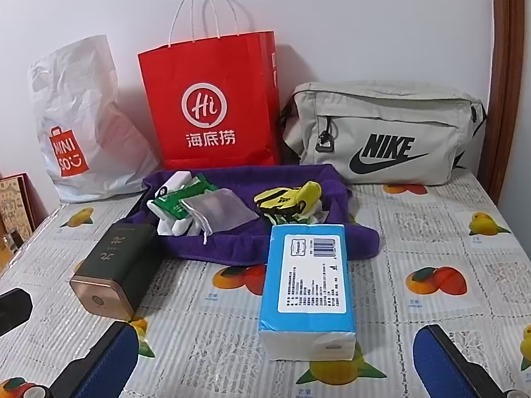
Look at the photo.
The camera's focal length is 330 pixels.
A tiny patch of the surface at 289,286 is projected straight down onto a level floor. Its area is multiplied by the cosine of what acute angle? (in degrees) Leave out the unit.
1
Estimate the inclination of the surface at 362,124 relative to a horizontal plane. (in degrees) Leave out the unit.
64
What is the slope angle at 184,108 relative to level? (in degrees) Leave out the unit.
90
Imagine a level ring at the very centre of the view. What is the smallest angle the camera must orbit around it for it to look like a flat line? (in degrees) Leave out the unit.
31
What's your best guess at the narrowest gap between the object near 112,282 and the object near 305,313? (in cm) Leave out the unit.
15.4
